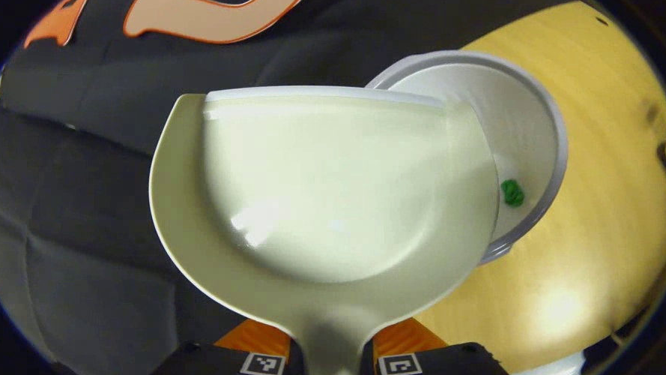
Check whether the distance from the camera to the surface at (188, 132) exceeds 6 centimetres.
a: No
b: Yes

b

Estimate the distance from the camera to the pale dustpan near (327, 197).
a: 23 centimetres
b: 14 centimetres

b

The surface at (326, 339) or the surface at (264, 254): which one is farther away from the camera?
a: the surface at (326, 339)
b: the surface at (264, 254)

b

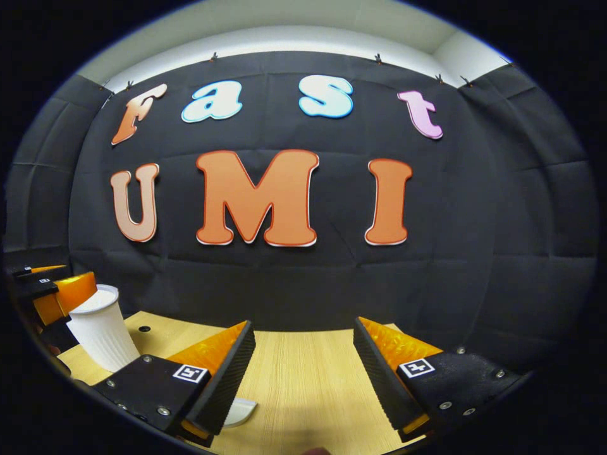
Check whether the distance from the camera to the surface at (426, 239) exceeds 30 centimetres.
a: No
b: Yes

b

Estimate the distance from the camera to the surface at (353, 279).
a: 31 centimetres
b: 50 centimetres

b

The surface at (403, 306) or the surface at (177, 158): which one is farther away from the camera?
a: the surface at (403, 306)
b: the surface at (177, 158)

a

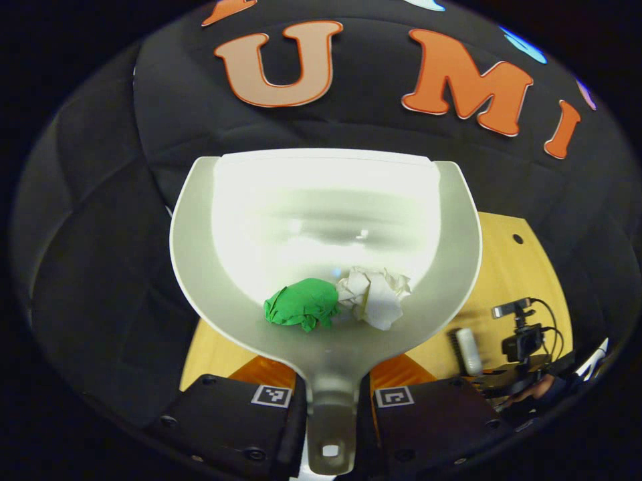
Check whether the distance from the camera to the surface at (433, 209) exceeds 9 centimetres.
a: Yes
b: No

a

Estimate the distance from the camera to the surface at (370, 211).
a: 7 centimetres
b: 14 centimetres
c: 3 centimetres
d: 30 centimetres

b

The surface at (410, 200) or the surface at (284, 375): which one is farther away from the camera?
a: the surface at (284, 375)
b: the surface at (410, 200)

b

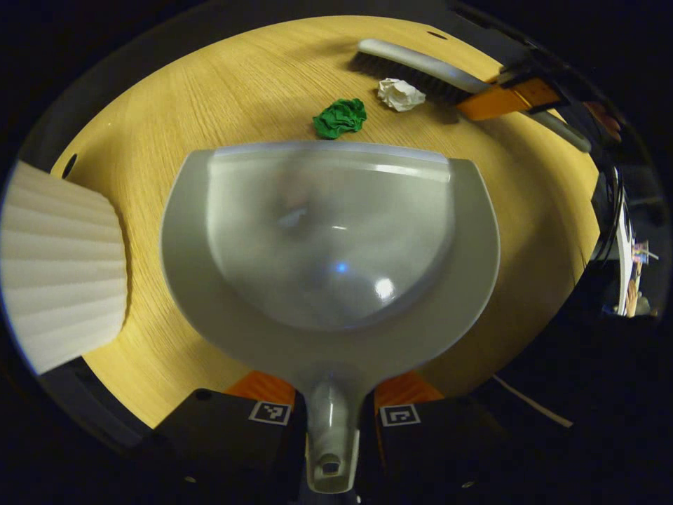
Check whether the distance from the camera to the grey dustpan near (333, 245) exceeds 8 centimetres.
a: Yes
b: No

a

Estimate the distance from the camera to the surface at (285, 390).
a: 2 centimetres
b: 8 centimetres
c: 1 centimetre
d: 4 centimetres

b

